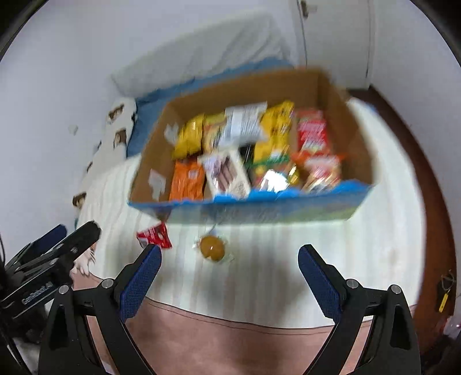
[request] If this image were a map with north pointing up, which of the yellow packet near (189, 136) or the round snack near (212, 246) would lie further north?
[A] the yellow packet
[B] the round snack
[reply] A
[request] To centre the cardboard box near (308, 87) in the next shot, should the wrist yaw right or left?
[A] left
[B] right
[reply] B
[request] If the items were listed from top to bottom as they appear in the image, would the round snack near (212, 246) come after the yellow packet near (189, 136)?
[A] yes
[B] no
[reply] A
